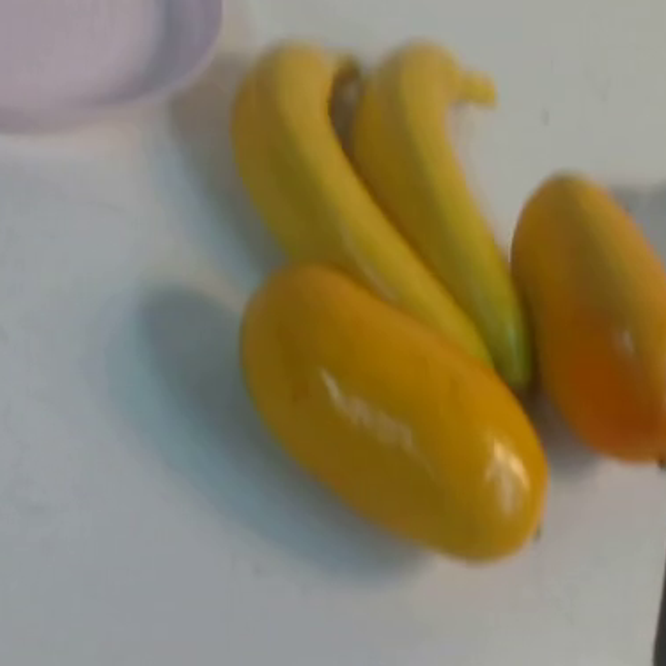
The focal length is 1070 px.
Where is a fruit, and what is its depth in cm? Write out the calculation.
Location: (413, 433)
Opposite edges: (243, 322), (539, 516)
Span in the image = √((539 - 243)² + (516 - 322)²) = 354 px
Actual span ≈ 11.0 cm
Depth = focal length × actual span / span in the image = 1070 × 11.0 / 354 = 33.2 cm
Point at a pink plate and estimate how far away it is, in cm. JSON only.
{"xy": [20, 30], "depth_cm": 39.6}
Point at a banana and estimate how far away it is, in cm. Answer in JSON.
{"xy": [401, 153], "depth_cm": 41.3}
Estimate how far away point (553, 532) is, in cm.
38.2
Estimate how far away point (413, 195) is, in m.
0.41
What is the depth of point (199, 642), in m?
0.30
